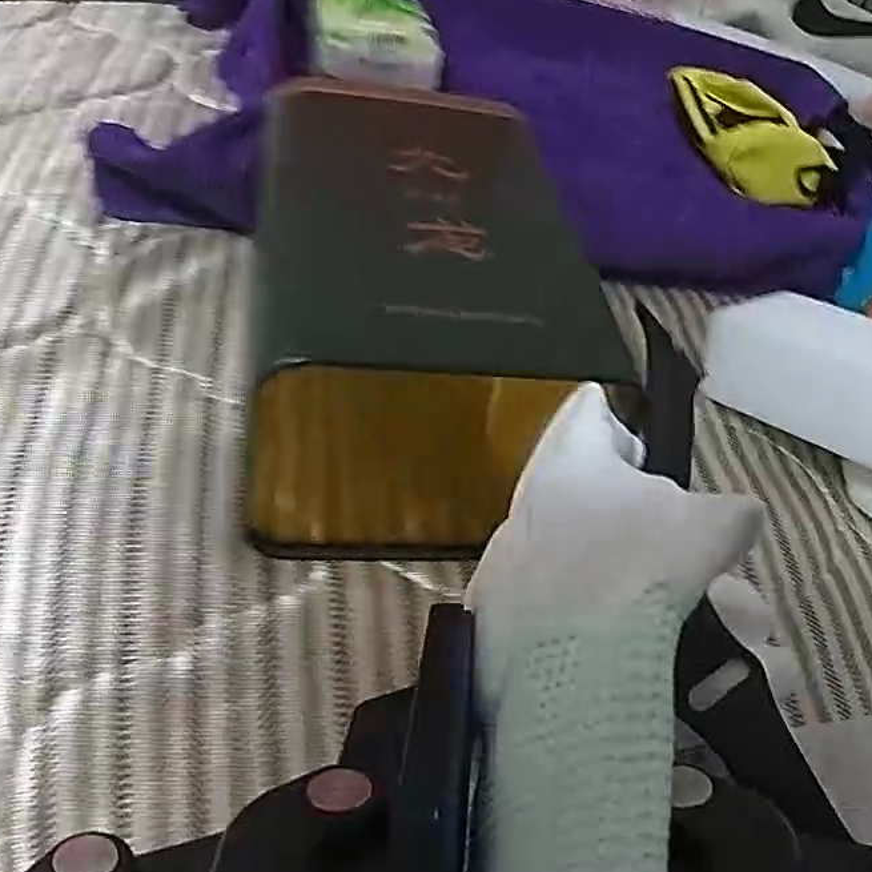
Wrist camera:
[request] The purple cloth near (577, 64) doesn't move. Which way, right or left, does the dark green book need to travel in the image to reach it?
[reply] right
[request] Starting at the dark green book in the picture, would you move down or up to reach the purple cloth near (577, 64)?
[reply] up
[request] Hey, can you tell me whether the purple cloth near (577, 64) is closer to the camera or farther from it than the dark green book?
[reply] farther
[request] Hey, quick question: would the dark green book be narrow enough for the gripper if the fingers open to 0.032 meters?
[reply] No
